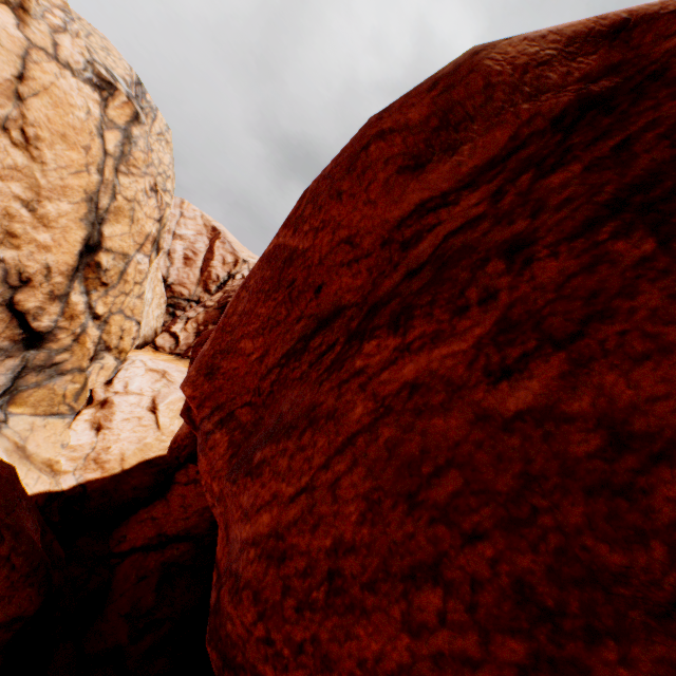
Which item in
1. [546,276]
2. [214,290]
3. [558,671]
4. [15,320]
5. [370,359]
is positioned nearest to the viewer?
[558,671]

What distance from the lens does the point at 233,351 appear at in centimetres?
410

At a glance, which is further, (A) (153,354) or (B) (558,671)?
(A) (153,354)

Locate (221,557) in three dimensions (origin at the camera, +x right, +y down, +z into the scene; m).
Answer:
(-1.04, 1.96, 3.02)

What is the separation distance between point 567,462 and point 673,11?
3.65 m

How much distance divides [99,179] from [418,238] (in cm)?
2008

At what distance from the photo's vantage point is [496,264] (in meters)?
2.13

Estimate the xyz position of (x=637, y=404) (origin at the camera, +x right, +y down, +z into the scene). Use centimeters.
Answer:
(128, 28, 144)

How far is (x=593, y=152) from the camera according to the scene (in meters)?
2.25

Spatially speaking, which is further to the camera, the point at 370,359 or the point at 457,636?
the point at 370,359

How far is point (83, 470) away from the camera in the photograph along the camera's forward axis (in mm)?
17359

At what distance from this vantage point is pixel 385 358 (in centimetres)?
239

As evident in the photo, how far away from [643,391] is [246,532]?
259 centimetres

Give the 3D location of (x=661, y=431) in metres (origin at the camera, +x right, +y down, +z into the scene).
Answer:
(1.30, 0.38, 1.36)

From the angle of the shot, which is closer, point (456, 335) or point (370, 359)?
point (456, 335)

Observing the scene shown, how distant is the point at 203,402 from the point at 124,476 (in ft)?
59.0

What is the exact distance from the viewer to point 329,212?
3.21 meters

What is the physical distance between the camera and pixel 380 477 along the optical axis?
2.02 m

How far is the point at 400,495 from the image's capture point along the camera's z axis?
191 centimetres

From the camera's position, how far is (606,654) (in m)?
1.23

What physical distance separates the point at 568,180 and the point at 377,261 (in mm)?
1400

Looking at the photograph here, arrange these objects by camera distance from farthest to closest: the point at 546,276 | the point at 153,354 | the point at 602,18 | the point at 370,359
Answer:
the point at 153,354 > the point at 602,18 > the point at 370,359 > the point at 546,276

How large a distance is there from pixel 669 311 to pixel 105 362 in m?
24.1
